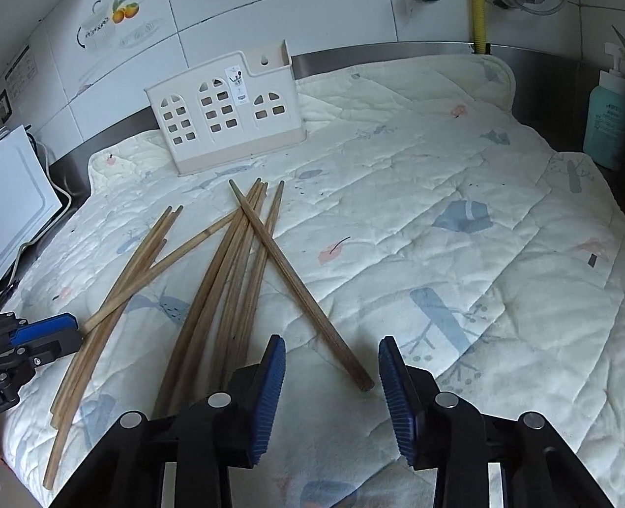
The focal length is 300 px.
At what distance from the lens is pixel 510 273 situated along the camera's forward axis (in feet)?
0.480

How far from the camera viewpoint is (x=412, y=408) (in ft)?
0.229

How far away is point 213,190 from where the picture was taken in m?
0.326

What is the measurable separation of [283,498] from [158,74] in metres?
0.588

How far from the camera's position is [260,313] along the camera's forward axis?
16.9cm

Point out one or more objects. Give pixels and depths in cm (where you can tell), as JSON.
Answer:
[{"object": "crossing chopstick", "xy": [301, 288], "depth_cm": 17.3}, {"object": "teal pump bottle", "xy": [609, 116]}, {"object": "holder", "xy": [232, 116], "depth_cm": 34.5}]

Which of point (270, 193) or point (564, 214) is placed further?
point (270, 193)

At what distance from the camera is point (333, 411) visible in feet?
0.383

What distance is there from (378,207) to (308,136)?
216 millimetres

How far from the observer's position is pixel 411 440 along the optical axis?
0.207 ft

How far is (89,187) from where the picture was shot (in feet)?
1.867

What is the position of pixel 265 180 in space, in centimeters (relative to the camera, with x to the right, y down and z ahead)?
(-5.0, -7.8, 31.1)

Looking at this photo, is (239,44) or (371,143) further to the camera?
(239,44)

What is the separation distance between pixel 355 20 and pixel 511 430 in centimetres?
47.6

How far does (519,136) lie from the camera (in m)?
0.284

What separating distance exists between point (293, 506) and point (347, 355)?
0.243 ft

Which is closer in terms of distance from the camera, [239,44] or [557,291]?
[557,291]

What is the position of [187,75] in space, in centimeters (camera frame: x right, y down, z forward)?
(-15.7, -22.0, 30.5)
